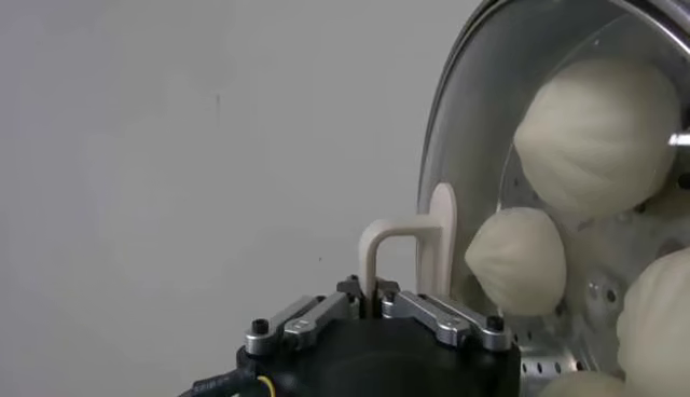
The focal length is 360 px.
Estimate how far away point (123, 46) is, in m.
0.477
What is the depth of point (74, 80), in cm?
48.4
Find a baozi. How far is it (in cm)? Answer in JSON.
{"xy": [513, 256], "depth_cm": 22.6}
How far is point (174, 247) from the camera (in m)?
0.516
